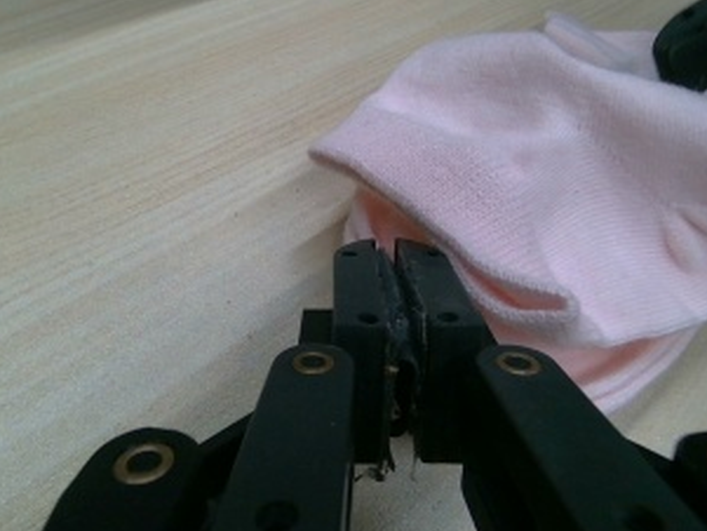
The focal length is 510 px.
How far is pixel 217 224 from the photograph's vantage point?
12.2 centimetres

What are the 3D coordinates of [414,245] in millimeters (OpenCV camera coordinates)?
(11, -4, 95)

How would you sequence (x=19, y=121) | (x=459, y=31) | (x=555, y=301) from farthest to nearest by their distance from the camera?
(x=459, y=31) > (x=19, y=121) > (x=555, y=301)

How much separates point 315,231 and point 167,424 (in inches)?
2.19

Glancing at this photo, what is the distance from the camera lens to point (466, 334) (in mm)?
73

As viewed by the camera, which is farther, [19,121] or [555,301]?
[19,121]

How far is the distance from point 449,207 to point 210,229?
0.192ft

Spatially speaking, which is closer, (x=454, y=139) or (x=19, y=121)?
(x=454, y=139)

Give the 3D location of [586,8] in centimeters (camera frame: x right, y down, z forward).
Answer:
(9.8, -10.9, 21.5)

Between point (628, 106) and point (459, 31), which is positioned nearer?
point (628, 106)

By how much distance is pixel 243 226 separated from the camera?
0.403 feet

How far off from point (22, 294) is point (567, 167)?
4.74 inches

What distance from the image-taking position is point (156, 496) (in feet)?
0.166

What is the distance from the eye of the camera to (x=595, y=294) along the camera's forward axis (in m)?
0.094

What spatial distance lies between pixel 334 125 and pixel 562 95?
6.2cm

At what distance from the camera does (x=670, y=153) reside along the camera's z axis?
0.101m

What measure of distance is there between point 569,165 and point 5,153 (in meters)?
0.132

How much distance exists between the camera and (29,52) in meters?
0.137

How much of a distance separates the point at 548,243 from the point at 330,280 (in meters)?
0.049

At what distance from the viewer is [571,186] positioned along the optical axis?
11.4 centimetres

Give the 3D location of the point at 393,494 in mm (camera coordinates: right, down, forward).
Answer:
(8, 44, 98)

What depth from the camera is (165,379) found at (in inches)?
3.96

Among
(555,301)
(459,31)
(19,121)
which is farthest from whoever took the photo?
(459,31)
